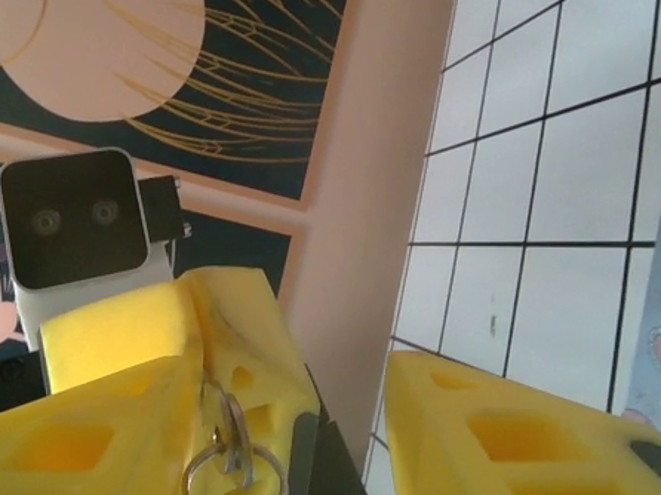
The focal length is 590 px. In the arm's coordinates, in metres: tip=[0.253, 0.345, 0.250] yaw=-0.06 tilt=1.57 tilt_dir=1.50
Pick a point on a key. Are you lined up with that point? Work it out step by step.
Key: at (234, 446)
Going straight down, the gripper lands: right of the picture
Offset right in the picture ≈ -0.023 m
Offset up in the picture ≈ 0.006 m
Picture right, in the arm's axes = (cos(yaw), sin(yaw)) = (cos(-0.06), sin(-0.06)) = (0.998, -0.060)
Picture up, in the arm's axes = (-sin(yaw), cos(yaw)) = (0.060, 0.998)
Move = offset right · picture right + offset up · picture up = -0.023 · (0.998, -0.060) + 0.006 · (0.060, 0.998) = (-0.023, 0.007) m
New position = tip + move = (0.253, 0.345) + (-0.023, 0.007) = (0.230, 0.352) m
Length of the move = √((-0.023)² + 0.007²) = 0.024 m
Lined up (within 0.02 m)? 0.024 ≥ 0.02, so no
